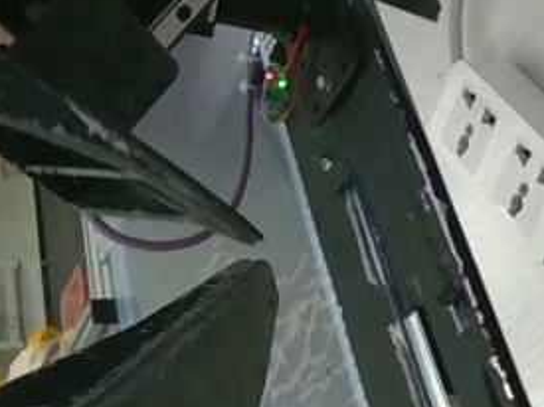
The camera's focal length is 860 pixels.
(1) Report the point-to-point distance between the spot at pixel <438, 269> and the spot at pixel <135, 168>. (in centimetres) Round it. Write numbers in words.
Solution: Twenty-five centimetres.
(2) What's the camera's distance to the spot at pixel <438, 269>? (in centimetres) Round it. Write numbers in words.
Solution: Forty-six centimetres.
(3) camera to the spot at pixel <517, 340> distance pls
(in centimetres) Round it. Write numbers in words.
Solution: Forty centimetres.
